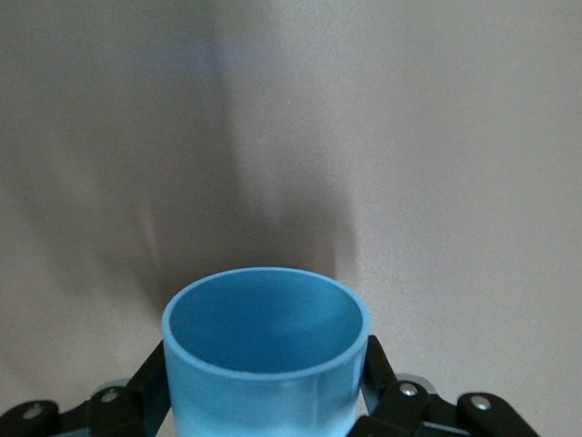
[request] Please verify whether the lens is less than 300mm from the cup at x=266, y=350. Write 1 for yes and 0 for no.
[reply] 1
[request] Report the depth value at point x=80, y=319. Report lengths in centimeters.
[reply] 16.7cm
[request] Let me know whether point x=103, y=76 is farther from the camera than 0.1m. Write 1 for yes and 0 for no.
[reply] 1
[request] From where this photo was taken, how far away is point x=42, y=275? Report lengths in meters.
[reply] 0.162m
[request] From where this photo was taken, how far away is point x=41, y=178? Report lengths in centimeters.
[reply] 15.5cm
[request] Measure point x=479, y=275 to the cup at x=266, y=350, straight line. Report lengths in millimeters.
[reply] 117mm
